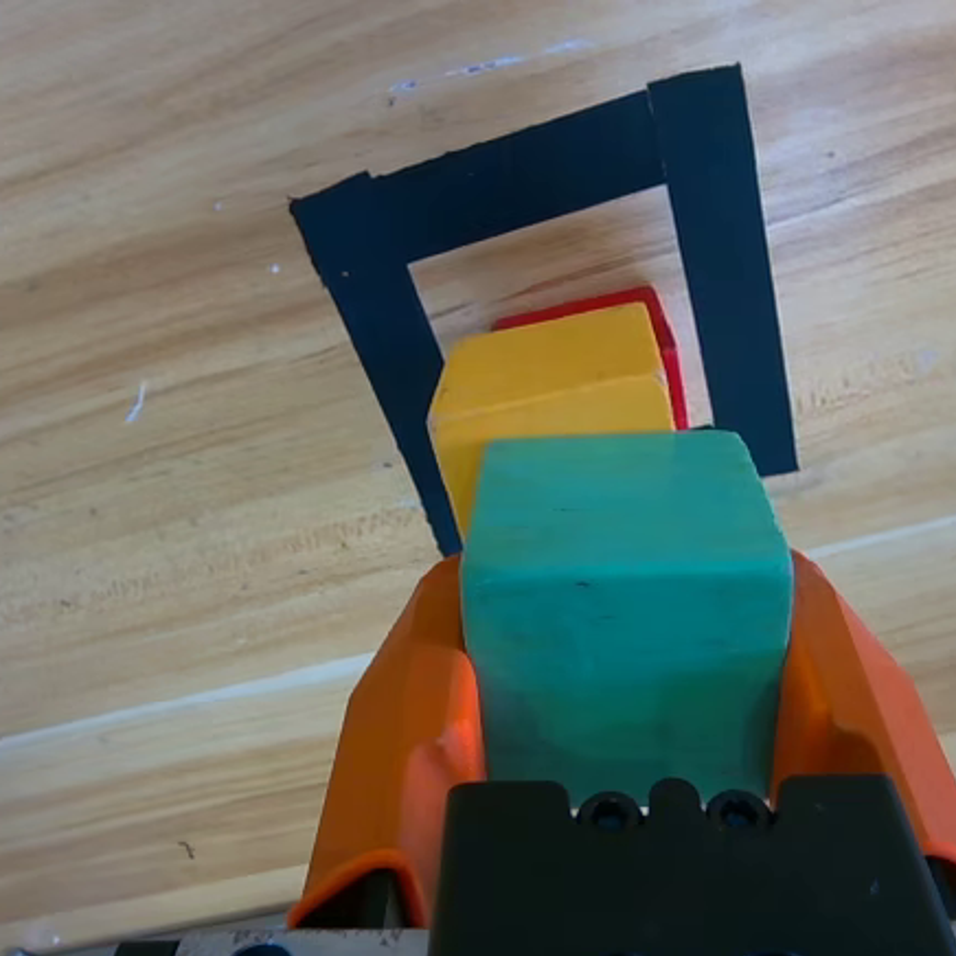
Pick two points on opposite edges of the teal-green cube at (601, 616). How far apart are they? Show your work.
Real size ≈ 4.0 cm
Endpoints: (466, 622), (790, 610)
Apparent size = sqrt((790 - 466)^2 + (622 - 610)^2) = 324 px
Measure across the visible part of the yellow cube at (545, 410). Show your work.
Real size ≈ 3.8 cm
Endpoints: (435, 447), (663, 371)
Apparent size = sqrt((663 - 435)^2 + (447 - 371)^2) = 240 px
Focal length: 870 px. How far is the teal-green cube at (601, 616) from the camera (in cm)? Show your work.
Distance = focal length * real size / apparent size = 870 * 4.0 / 324 = 10.7 cm
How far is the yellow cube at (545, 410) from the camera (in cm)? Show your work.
Distance = focal length * real size / apparent size = 870 * 3.8 / 240 = 13.8 cm
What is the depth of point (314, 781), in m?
0.30
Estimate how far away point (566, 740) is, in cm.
11.8
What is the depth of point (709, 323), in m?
0.21
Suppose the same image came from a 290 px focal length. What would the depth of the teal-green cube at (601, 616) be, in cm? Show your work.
Distance = focal length * real size / apparent size = 290 * 4.0 / 324 = 3.6 cm
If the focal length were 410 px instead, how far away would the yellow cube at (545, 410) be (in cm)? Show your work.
Distance = focal length * real size / apparent size = 410 * 3.8 / 240 = 6.5 cm
